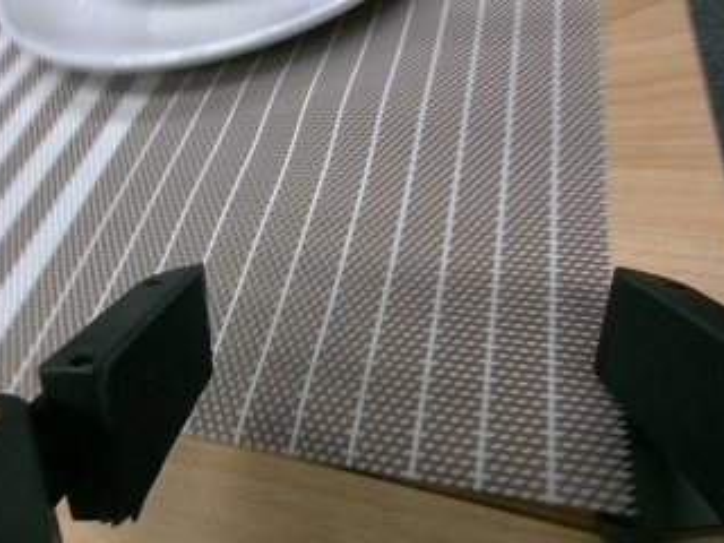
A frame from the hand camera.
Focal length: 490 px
Query: What's the depth to pixel (313, 322)? Roughly is fine.
Result: 12 cm
Query: What's the depth to pixel (548, 159)? Roughly is fine.
Result: 13 cm
Query: What's the depth to pixel (489, 302)? Roughly is fine.
Result: 11 cm
